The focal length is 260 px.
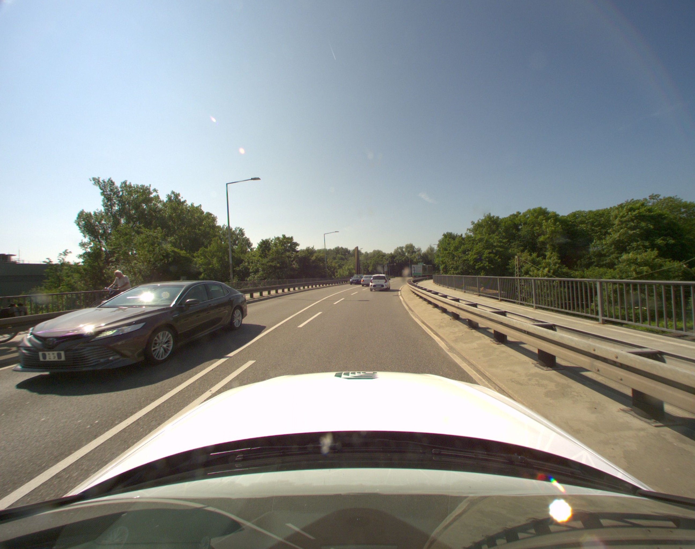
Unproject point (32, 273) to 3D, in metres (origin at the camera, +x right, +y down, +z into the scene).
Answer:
(-91.71, 0.11, 74.58)

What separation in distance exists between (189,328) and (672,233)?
8406cm

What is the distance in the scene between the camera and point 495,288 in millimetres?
11047

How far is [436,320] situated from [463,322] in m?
0.89

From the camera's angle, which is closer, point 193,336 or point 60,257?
point 193,336

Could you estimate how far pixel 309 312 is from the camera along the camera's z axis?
1079 centimetres

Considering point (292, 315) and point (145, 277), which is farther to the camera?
point (145, 277)

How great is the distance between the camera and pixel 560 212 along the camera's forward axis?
6392 cm

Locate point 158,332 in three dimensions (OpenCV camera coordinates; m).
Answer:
(-3.58, 1.09, 4.81)

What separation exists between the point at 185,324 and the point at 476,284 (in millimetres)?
12591

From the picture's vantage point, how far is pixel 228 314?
702cm

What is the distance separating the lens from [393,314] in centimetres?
989

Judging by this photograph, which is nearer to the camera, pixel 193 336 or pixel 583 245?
pixel 193 336

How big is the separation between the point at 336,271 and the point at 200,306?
51.8 meters

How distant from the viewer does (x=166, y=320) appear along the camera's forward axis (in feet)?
16.3

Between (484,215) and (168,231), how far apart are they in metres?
81.8

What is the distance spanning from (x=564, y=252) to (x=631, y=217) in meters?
18.1

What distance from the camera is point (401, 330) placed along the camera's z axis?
7.13m

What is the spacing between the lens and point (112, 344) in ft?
15.0

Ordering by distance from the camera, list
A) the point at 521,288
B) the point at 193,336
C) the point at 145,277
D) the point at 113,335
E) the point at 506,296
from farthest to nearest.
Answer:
1. the point at 145,277
2. the point at 506,296
3. the point at 521,288
4. the point at 193,336
5. the point at 113,335

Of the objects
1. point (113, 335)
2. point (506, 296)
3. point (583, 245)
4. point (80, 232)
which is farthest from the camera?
point (583, 245)

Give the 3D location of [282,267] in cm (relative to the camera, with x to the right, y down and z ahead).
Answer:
(-1113, -89, 4157)

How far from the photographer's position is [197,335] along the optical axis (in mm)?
5771
